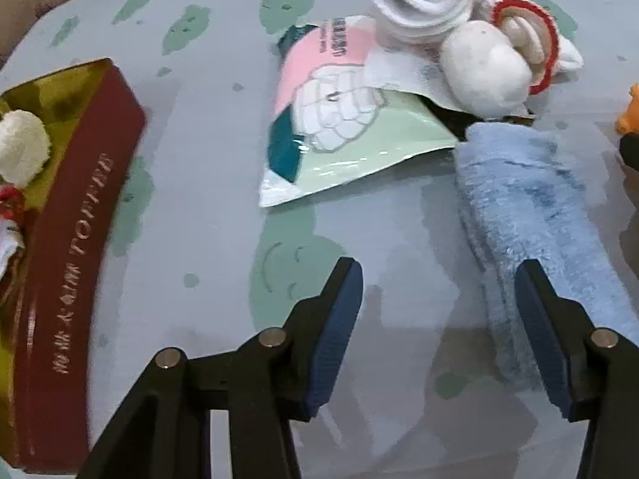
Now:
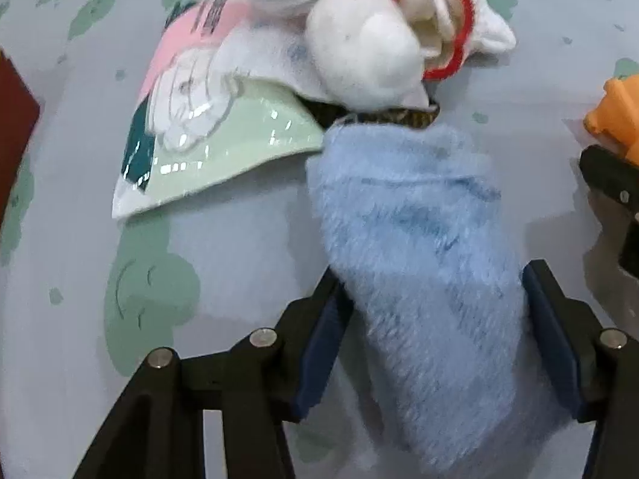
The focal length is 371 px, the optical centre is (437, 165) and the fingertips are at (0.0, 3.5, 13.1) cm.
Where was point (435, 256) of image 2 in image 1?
[546, 220]
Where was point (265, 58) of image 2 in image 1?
[406, 76]
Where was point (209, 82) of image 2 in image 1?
[356, 95]
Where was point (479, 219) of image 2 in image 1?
[573, 200]
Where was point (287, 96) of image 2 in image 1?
[423, 107]
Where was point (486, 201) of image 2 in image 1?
[576, 189]
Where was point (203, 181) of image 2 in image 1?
[352, 174]
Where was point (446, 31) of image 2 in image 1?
[538, 56]
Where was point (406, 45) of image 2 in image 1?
[522, 69]
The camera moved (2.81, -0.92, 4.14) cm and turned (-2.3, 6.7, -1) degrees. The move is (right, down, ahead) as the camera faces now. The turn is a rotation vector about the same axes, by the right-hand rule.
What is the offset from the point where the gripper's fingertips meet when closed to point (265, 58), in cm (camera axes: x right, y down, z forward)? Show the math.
Same point in image 1: (406, 76)
Lens distortion: too large to triangulate
Estimated depth: about 11.5 cm
Right of the camera: about -6.0 cm
Down from the camera: about -3.7 cm
Offset = (right, down, depth) - fingertips = (-6.0, -3.7, 11.5) - (0.0, 3.5, 13.1) = (-6.0, -7.2, -1.6) cm
Between the fingers? no
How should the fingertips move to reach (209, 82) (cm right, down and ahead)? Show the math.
Same point in image 1: (356, 95)
Lens distortion: too large to triangulate
Estimated depth: about 11.3 cm
Right of the camera: about -8.2 cm
Down from the camera: about -3.0 cm
Offset = (right, down, depth) - fingertips = (-8.2, -3.0, 11.3) - (0.0, 3.5, 13.1) = (-8.2, -6.5, -1.8) cm
Between the fingers? no
